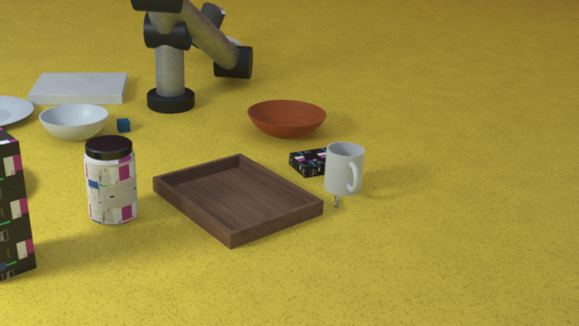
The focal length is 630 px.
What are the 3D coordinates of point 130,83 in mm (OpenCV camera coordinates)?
(-419, -211, 1659)

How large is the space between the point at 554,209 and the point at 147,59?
124.1 cm

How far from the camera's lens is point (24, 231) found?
2.769ft

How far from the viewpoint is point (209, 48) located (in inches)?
59.87

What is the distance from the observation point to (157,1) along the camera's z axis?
128.9 centimetres

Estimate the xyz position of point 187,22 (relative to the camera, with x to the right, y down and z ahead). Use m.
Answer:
(-0.228, -0.313, 1.397)

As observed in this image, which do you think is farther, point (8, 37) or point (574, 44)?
point (574, 44)

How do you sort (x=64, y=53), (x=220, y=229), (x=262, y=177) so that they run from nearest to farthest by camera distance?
(x=220, y=229) < (x=262, y=177) < (x=64, y=53)

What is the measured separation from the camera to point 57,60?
1.821 metres

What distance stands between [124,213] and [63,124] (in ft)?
1.467

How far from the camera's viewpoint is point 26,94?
1.536 meters

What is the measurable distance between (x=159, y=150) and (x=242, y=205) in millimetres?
289

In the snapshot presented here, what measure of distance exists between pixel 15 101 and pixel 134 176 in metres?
0.626

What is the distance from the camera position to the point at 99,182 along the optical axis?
95.2 centimetres

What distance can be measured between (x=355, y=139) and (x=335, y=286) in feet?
1.816

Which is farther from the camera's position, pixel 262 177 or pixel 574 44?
pixel 574 44

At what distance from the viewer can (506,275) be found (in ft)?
2.996

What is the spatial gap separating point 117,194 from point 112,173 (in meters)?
0.037

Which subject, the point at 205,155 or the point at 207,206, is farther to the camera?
the point at 205,155

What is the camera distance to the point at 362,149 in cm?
112.8

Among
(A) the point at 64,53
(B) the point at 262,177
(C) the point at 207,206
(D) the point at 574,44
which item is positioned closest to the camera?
(C) the point at 207,206

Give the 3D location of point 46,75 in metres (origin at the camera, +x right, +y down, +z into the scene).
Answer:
(-0.620, -0.223, 1.601)

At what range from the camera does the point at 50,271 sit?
34.21 inches
